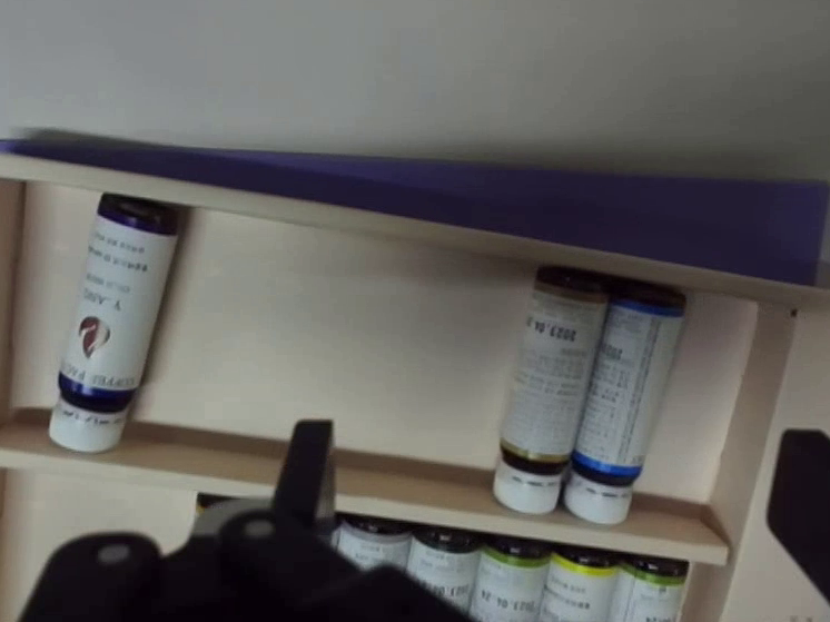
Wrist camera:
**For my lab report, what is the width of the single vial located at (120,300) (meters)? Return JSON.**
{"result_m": 0.023}

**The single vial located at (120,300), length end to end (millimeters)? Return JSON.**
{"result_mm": 80}

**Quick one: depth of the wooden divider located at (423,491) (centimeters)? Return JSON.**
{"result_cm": 26.9}

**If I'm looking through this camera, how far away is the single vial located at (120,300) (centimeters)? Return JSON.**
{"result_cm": 24.2}

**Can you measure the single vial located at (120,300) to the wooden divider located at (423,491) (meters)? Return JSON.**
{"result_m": 0.112}

